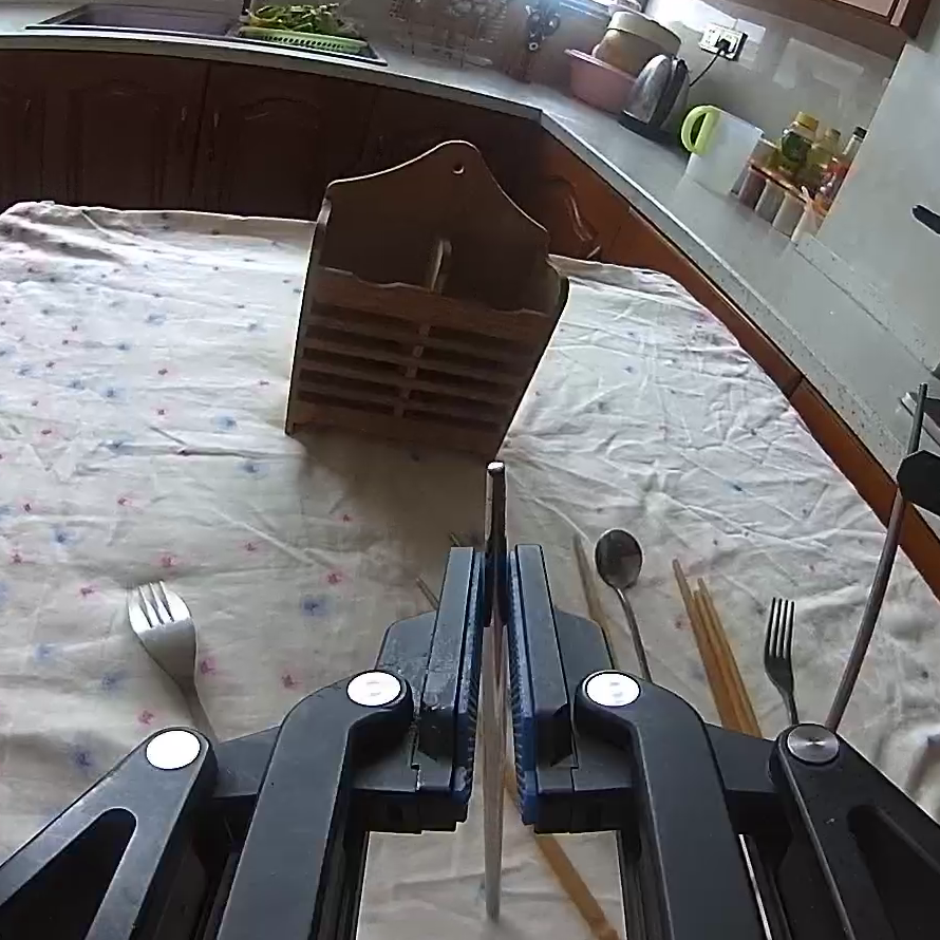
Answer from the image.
Would you be wrong to say the fork at (x=779, y=633) is in neither the centre nor the right of the picture?

yes

If the hand sits mid-frame, which side of it, left or right, has more room to spare because of the cloth at (x=87, y=437)?

right

